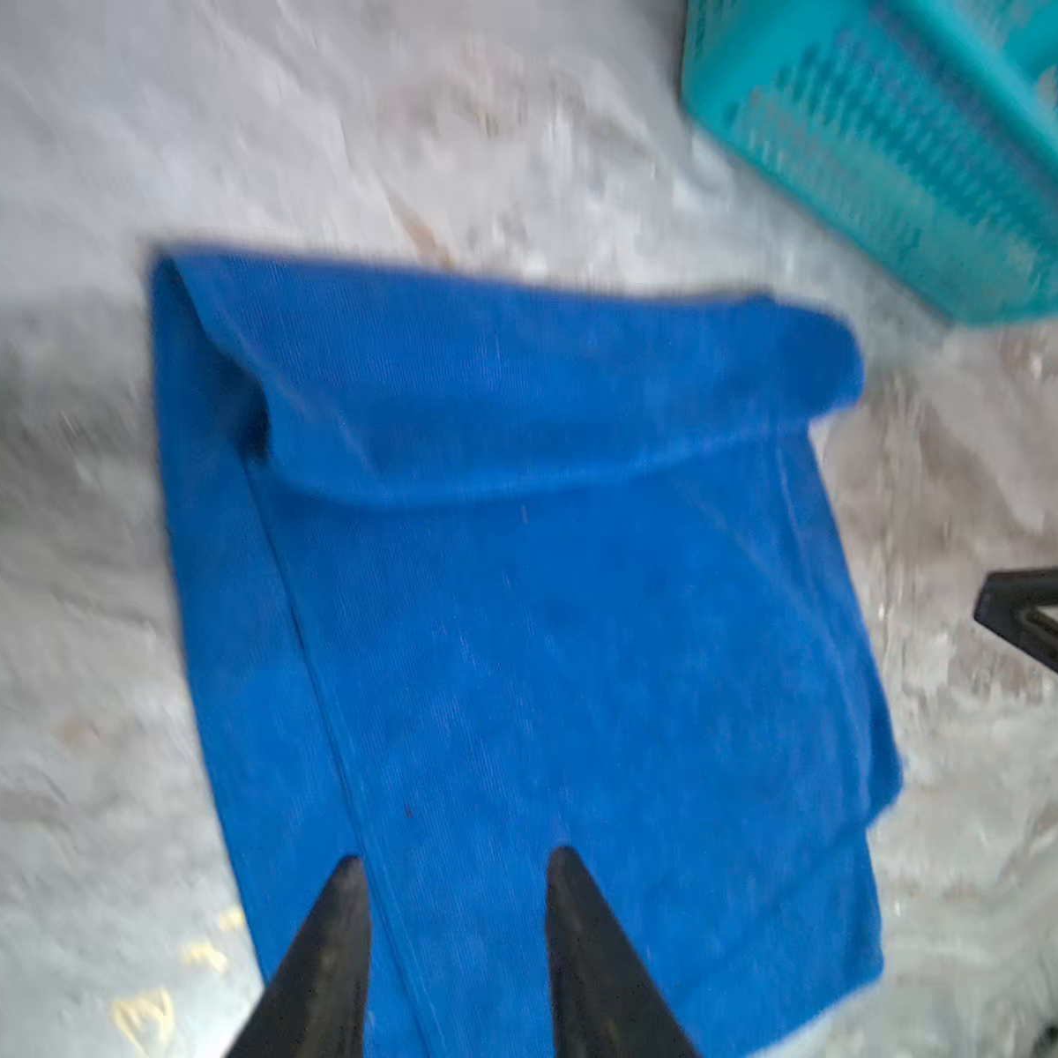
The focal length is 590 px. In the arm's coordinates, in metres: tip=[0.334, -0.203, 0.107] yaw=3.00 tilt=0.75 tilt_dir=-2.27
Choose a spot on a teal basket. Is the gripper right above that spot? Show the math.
Teal basket: at (981, 134)
Going straight down, the gripper lands at: (307, 770)
Offset right in the image ≈ 0.271 m
Offset up in the image ≈ 0.242 m
Image right, in the arm's axes = (cos(yaw), sin(yaw)) = (cos(3.00), sin(3.00)) = (-0.990, 0.141)
Image up, in the arm's axes = (-sin(yaw), cos(yaw)) = (-0.141, -0.990)
Move = offset right × image right + offset up × image up = 0.271 × (-0.990, 0.141) + 0.242 × (-0.141, -0.990) = (-0.302, -0.201) m
Target = tip + move = (0.334, -0.203) + (-0.302, -0.201) = (0.032, -0.404) m
Length of the move = √((-0.302)² + (-0.201)²) = 0.363 m
Lined up (within 0.02 m)? 0.363 ≥ 0.02, so no
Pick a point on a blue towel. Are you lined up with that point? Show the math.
Blue towel: at (523, 614)
Going straight down, the gripper lands at: (307, 770)
Offset right in the image ≈ 0.079 m
Offset up in the image ≈ 0.045 m
Image right, in the arm's axes = (cos(yaw), sin(yaw)) = (cos(3.00), sin(3.00)) = (-0.990, 0.141)
Image up, in the arm's axes = (-sin(yaw), cos(yaw)) = (-0.141, -0.990)
Move = offset right × image right + offset up × image up = 0.079 × (-0.990, 0.141) + 0.045 × (-0.141, -0.990) = (-0.085, -0.033) m
Target = tip + move = (0.334, -0.203) + (-0.085, -0.033) = (0.249, -0.236) m
Length of the move = √((-0.085)² + (-0.033)²) = 0.091 m
Lined up (within 0.02 m)? 0.091 ≥ 0.02, so no
